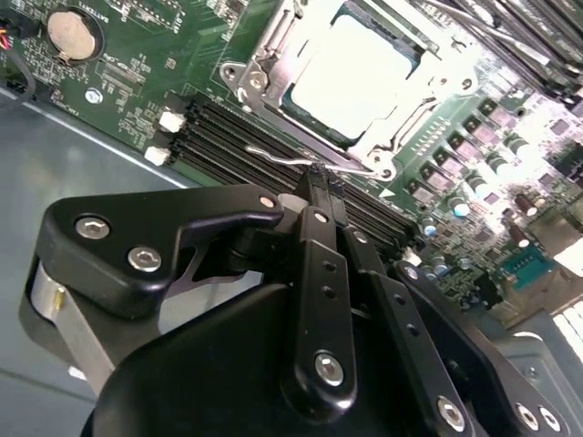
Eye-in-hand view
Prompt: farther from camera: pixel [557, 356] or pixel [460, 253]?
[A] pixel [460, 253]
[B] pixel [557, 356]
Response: [A] pixel [460, 253]

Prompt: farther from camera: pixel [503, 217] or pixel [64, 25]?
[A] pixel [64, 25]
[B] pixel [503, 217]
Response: [B] pixel [503, 217]

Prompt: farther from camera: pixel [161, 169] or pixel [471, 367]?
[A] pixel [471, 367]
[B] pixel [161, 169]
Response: [B] pixel [161, 169]

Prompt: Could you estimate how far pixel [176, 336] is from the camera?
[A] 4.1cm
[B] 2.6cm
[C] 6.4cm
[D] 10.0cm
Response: [C] 6.4cm

